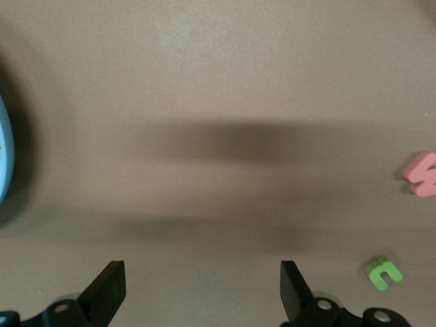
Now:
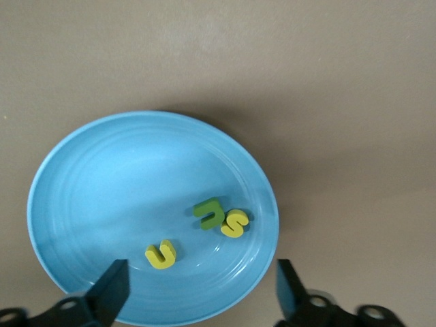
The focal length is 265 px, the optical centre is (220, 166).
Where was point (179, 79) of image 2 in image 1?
out of view
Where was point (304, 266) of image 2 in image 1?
[75, 229]
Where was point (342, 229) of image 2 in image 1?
[118, 197]
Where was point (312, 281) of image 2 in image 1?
[83, 250]
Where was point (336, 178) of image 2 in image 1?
[111, 133]
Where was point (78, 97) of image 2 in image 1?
out of view
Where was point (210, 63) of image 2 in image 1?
out of view
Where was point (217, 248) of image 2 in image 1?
out of view
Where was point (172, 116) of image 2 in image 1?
out of view
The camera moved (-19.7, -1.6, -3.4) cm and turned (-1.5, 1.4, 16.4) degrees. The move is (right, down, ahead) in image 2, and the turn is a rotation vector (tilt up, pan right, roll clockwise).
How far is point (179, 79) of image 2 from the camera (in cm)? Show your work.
In image 1: out of view, so can't triangulate
Estimated depth ≈ 19.9 cm
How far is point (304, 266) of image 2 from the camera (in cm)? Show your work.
In image 1: (75, 229)
Lens distortion: small
Corrected for the turn = (75, 229) rotated by (1.5, -1.4, -16.4) degrees = (91, 262)
Parallax in x = 91 - 304 = -213 px
Pixels from centre = 91 - 220 = -129 px
Depth = (focal length × move right - pixels from centre × move ahead) / parallax = (265 × (-19.7) - (-129) × (-3.4)) / (-213) = (-5220.5 - 438.6) / (-213) = -5659.1 / (-213) = 26.6 cm
